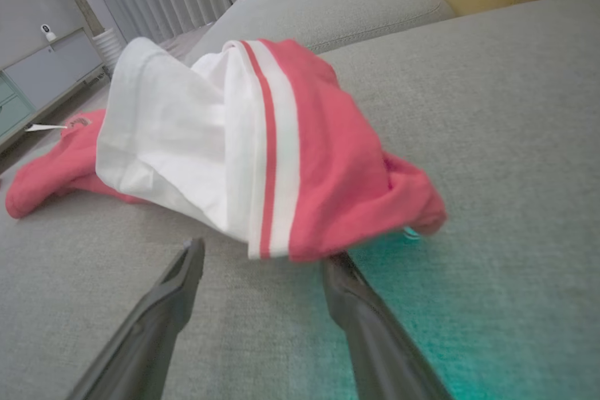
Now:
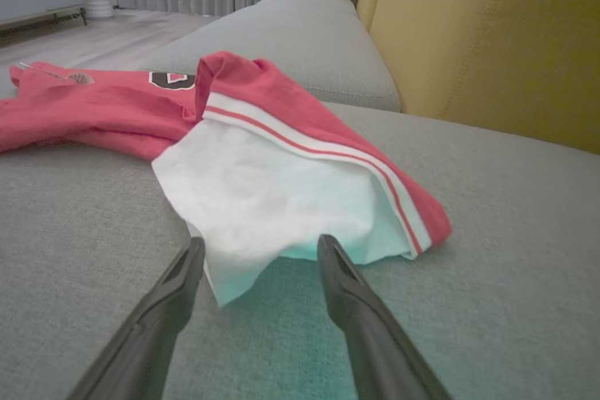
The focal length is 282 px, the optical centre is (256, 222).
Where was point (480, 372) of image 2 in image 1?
out of view
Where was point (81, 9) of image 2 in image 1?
[103, 68]
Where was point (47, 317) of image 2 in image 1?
hidden
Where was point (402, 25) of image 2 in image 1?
out of view
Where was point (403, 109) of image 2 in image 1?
[457, 14]
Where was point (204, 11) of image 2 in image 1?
[205, 21]
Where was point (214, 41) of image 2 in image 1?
[224, 37]
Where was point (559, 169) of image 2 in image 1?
out of view
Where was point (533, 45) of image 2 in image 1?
out of view
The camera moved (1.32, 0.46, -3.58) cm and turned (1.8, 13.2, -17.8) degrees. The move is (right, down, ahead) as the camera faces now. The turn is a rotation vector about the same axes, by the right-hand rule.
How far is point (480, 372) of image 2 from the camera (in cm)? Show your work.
Match in image 1: out of view, so can't triangulate
Estimated depth ≈ 12.1 cm
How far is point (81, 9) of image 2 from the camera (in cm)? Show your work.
Match in image 1: (103, 68)
Lens distortion: too large to triangulate
Estimated depth ≈ 251.4 cm
